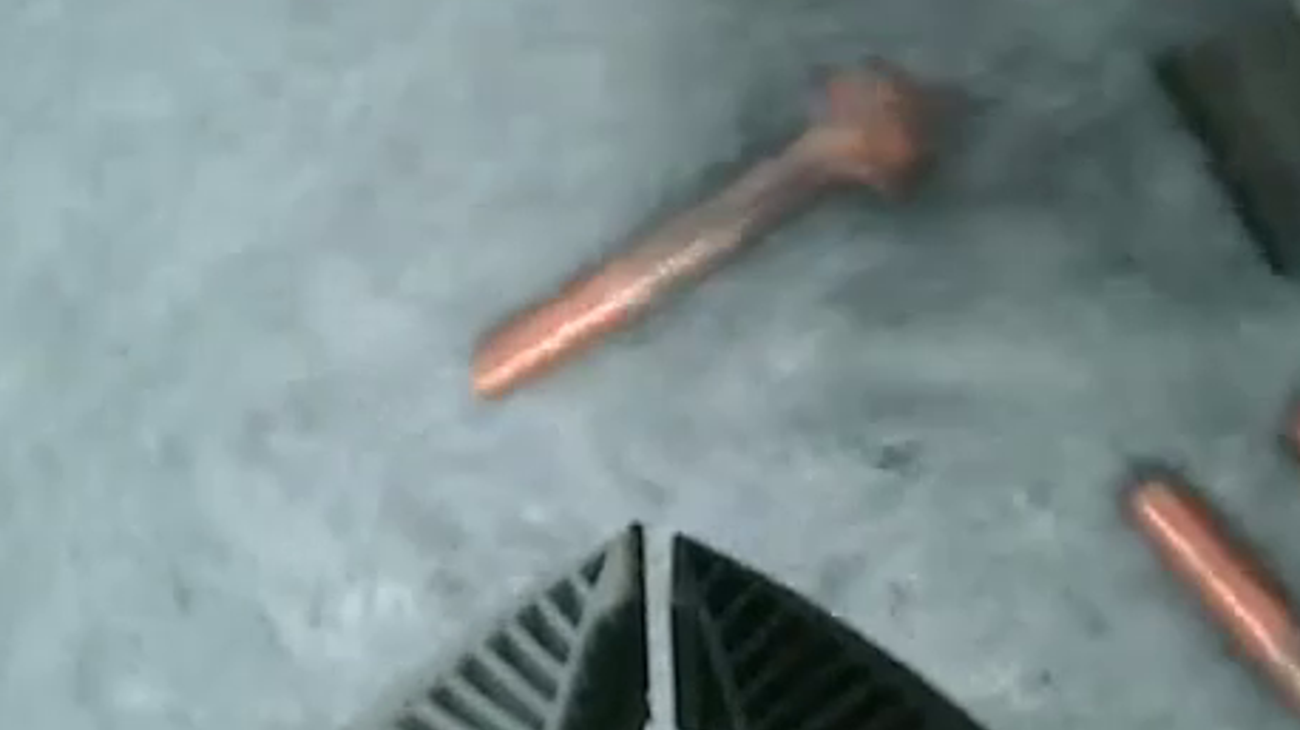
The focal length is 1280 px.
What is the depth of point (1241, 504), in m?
0.176
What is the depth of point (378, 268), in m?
0.195
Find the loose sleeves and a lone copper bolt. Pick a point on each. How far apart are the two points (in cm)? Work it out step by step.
Loose sleeves: at (1284, 146), depth ≈ 15.9 cm
Lone copper bolt: at (705, 231), depth ≈ 18.3 cm
Difference in the image plane ≈ 7.3 cm
Depth difference = 18.3 − 15.9 = 2.4 cm
Straight-line distance = √(difference in the image plane² + depth difference²) = √(7.3² + 2.4²) = 7.7 cm
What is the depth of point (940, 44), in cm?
17.4
